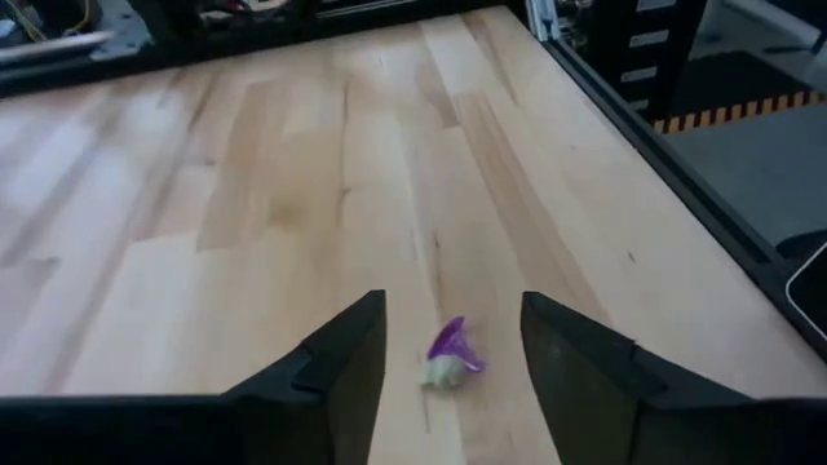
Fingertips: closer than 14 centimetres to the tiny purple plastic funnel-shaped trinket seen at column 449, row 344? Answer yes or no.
yes
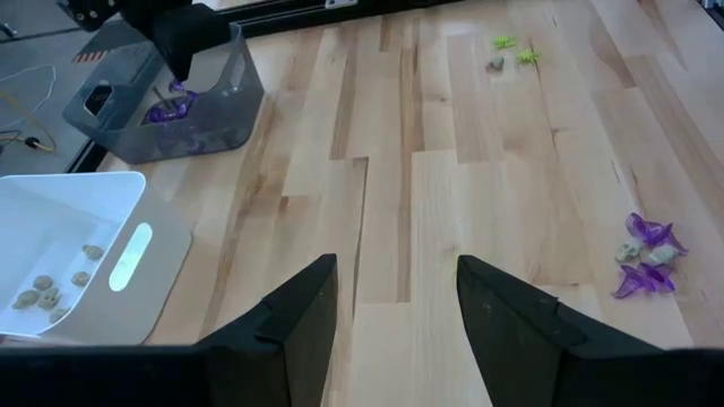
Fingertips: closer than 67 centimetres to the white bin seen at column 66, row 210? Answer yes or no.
yes
